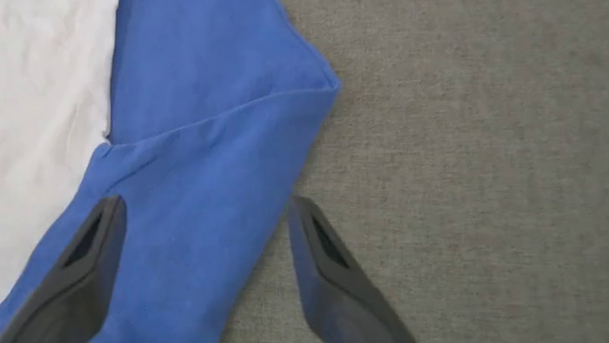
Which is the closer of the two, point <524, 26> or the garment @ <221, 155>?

The garment @ <221, 155>

